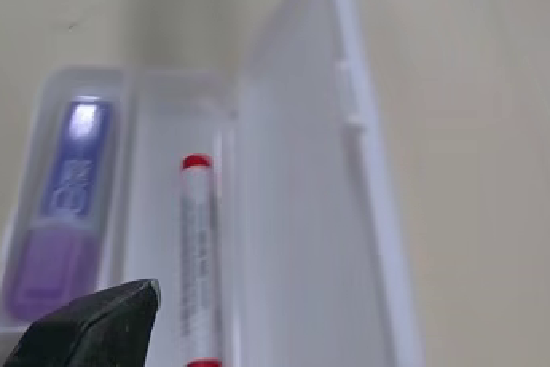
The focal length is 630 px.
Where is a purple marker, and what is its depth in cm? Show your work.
Pixel: (59, 257)
Opposite edges: (38, 202), (102, 224)
Apparent span = sqrt((102 - 38)^2 + (224 - 202)^2) = 68 px
Real span ≈ 2.5 cm
Distance = focal length * real span / apparent span = 630 * 2.5 / 68 = 23.2 cm
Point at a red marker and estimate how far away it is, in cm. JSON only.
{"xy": [201, 334], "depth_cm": 23.1}
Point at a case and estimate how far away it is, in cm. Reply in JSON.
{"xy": [321, 358], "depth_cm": 18.3}
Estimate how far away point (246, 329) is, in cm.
23.3
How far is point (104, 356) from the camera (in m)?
0.080
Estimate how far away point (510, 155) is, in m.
0.331
